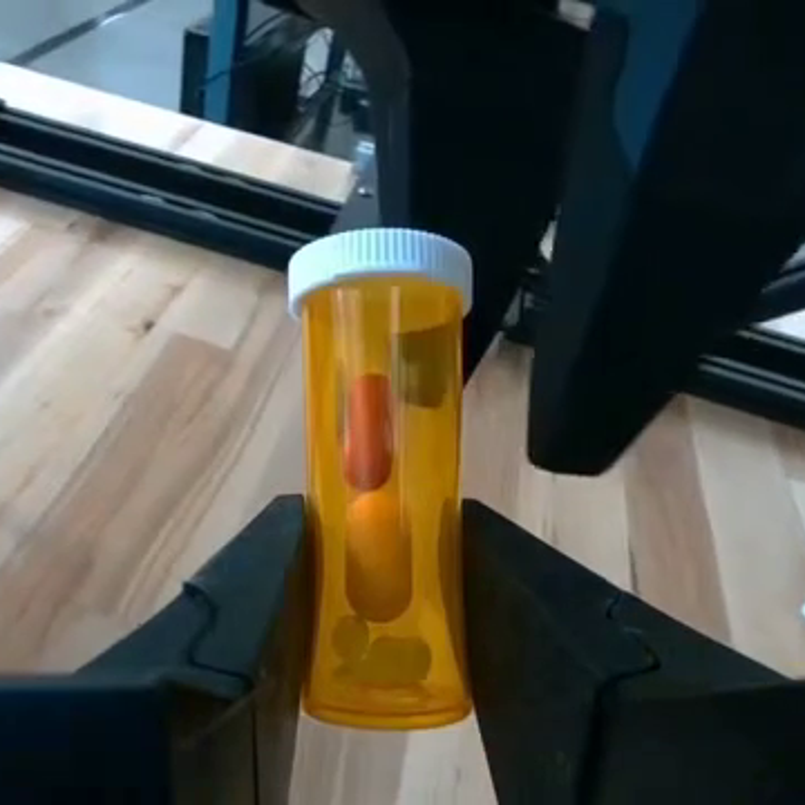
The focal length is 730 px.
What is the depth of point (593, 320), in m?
0.084
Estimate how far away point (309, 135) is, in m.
2.352
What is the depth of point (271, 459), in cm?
34.8
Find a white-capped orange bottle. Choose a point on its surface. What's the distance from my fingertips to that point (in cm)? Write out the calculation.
Where the fingertips would meet: pixel (391, 535), depth ≈ 11.0 cm
White-capped orange bottle: pixel (381, 280), depth ≈ 9.4 cm
Ahead = object depth - fingertip depth = 9.4 - 11.0 = -1.6 cm
Right of the fingertips ≈ -0.3 cm
Down from the fingertips ≈ -3.6 cm
Straight-line distance = sqrt(ahead^2 + right^2 + down^2) = sqrt((-1.6)^2 + (-0.3)^2 + (-3.6)^2) = 4.0 cm
